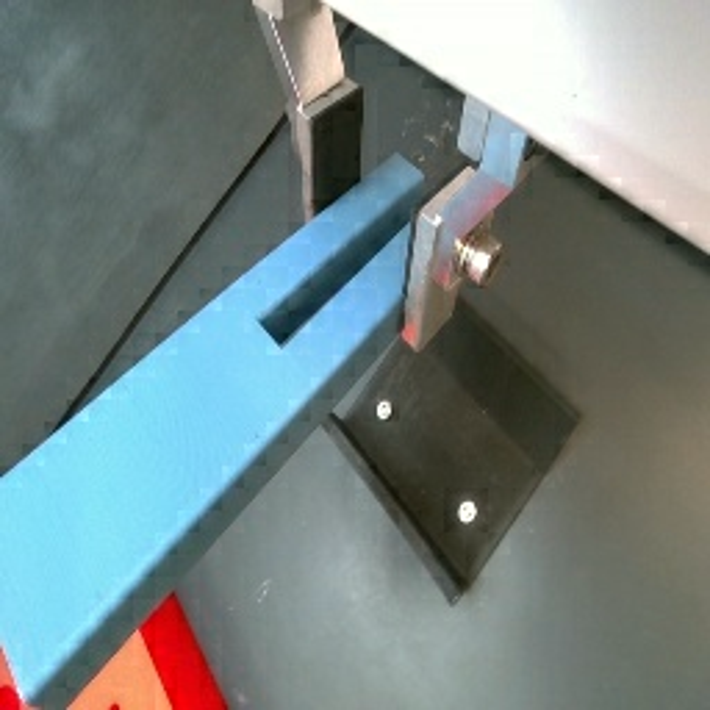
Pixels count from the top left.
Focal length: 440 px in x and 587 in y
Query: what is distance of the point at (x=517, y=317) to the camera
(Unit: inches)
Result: Approximately 12.1 inches
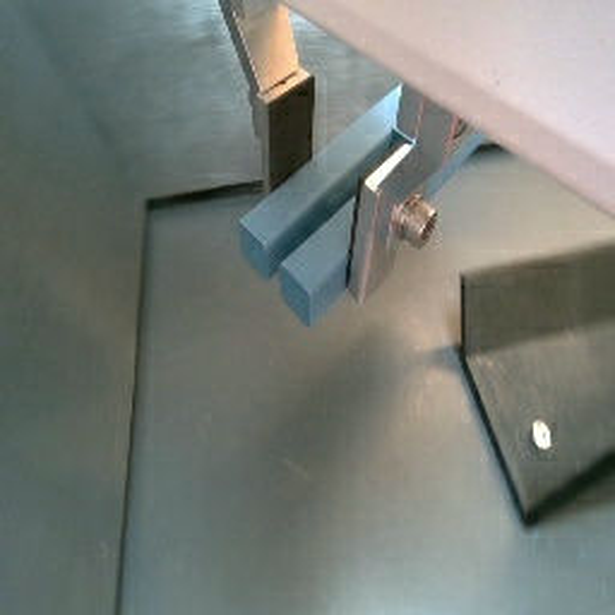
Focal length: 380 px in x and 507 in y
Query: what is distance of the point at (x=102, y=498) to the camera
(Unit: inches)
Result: Approximately 7.4 inches
